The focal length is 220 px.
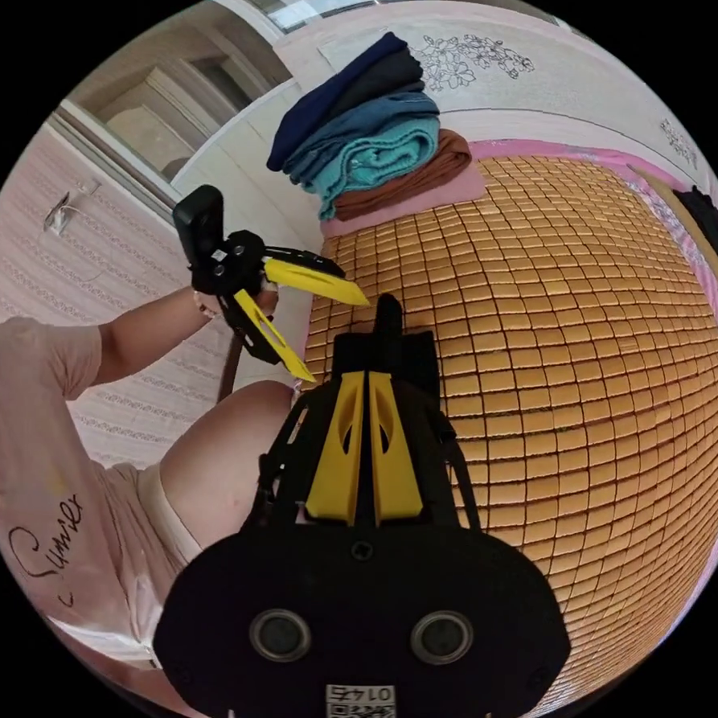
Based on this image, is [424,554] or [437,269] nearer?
[424,554]

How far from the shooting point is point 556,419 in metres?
0.173

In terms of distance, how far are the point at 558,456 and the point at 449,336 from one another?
0.184 meters

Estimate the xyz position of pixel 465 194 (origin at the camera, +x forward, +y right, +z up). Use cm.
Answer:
(32.4, 19.3, 30.5)

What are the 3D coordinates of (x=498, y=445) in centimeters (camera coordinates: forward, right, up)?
(19.1, 14.2, -8.6)

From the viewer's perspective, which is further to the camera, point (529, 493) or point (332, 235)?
point (332, 235)

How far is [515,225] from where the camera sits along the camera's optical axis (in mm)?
272

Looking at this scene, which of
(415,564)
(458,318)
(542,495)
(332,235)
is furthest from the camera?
(332,235)

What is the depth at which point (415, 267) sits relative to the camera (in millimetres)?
316

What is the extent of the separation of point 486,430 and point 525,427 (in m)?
0.043

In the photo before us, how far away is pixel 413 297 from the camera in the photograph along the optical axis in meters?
0.299

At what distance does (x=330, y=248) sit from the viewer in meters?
0.417

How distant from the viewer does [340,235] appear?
0.422 m

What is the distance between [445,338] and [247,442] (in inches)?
12.31

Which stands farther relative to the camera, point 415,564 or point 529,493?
point 529,493

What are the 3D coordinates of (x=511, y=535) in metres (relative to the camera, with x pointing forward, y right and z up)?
(0.149, 0.154, -0.174)

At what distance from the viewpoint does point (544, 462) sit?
0.164 m

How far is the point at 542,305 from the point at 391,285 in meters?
0.210

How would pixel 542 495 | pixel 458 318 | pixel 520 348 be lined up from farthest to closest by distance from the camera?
pixel 458 318
pixel 520 348
pixel 542 495

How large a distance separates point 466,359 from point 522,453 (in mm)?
119

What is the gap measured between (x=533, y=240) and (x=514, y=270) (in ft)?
0.252

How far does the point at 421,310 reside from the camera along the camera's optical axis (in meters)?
0.286

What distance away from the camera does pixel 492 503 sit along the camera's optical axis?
17.1 centimetres
